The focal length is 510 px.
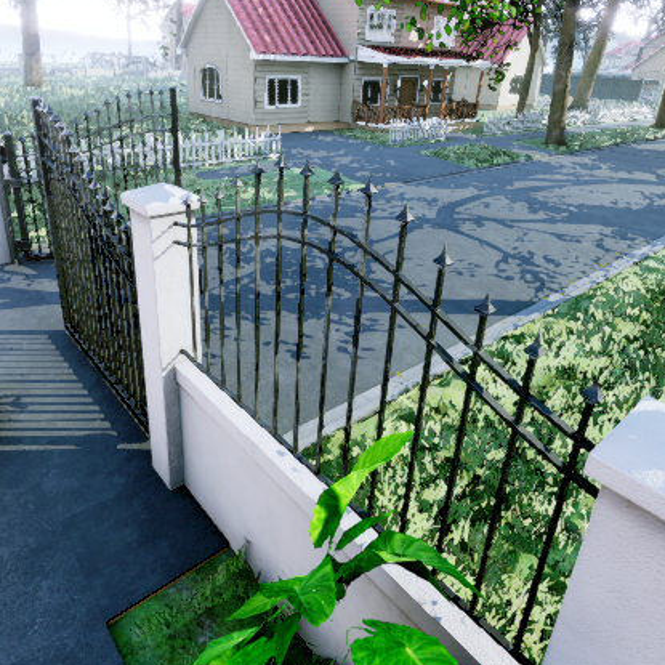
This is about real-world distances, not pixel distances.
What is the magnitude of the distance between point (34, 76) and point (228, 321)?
34.9m

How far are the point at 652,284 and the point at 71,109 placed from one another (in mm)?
24944

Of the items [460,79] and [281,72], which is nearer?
[281,72]

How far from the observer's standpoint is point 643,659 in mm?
1645

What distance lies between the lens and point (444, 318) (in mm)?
1992

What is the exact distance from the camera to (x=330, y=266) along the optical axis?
239cm

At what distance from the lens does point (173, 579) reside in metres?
3.92

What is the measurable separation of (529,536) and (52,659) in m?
3.44

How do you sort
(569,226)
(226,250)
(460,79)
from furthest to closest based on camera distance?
(460,79)
(569,226)
(226,250)

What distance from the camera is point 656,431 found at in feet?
5.03

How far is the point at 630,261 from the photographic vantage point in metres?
10.3

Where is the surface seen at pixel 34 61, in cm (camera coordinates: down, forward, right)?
(-1801, 3097, -1984)

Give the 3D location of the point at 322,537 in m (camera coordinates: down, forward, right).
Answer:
(0.74, 2.01, -0.04)

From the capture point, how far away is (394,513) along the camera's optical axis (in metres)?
4.48

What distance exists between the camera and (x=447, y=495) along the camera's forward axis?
2.28m

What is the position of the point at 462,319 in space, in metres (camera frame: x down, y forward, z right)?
(-0.24, 7.79, 1.91)

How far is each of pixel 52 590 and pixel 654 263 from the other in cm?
1102

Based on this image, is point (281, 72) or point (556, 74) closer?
point (281, 72)

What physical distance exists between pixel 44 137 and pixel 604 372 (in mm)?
6950

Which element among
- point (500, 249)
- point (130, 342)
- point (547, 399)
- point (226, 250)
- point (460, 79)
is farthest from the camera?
point (460, 79)

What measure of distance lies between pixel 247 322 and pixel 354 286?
7.07ft

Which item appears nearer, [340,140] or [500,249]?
[500,249]

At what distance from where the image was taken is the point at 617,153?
2332cm
